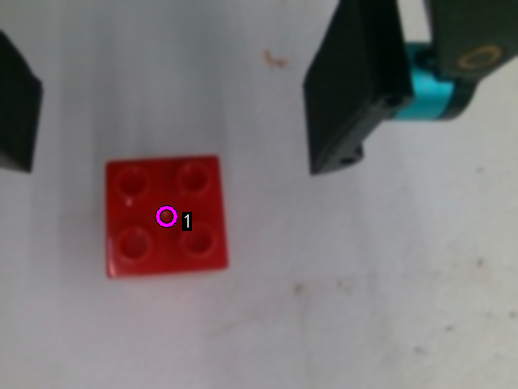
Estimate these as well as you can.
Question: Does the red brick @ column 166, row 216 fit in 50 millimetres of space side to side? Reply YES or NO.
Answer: YES

